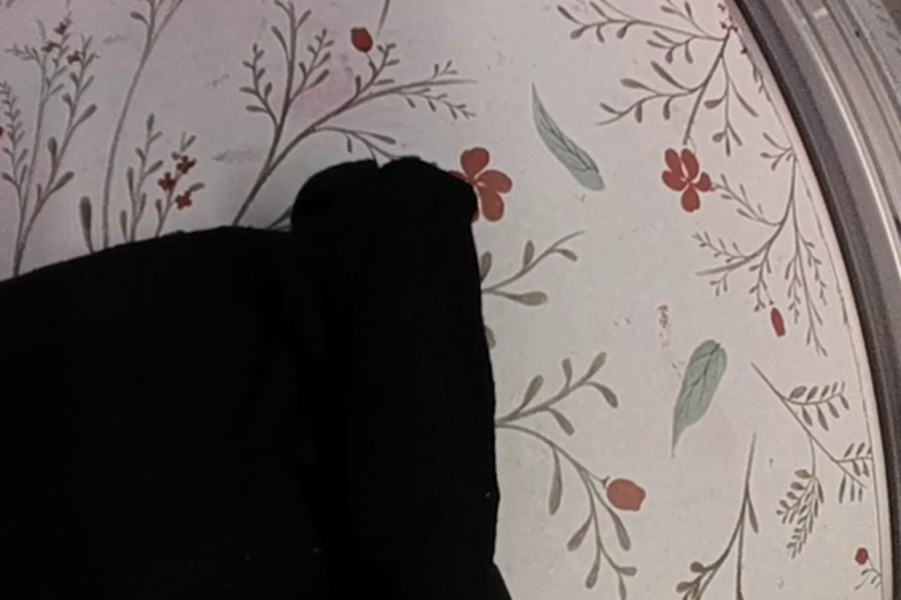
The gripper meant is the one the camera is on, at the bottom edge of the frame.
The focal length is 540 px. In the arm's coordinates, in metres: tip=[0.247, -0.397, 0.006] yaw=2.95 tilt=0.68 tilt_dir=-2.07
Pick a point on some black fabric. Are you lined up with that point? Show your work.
Black fabric: at (214, 449)
Spot straight below the gripper: (440, 585)
Offset right in the image ~ -0.041 m
Offset up in the image ~ 0.027 m
Image right, in the arm's axes = (cos(yaw), sin(yaw)) = (cos(2.95), sin(2.95)) = (-0.982, 0.190)
Image up, in the arm's axes = (-sin(yaw), cos(yaw)) = (-0.190, -0.982)
Move = offset right * image right + offset up * image up = -0.041 * (-0.982, 0.190) + 0.027 * (-0.190, -0.982) = (0.035, -0.034) m
Goal = tip + move = (0.247, -0.397) + (0.035, -0.034) = (0.282, -0.431) m
Distance to move = sqrt(0.035**2 + (-0.034)**2) = 0.049 m
Lined up (within 0.02 m)? 0.049 >= 0.02, so no
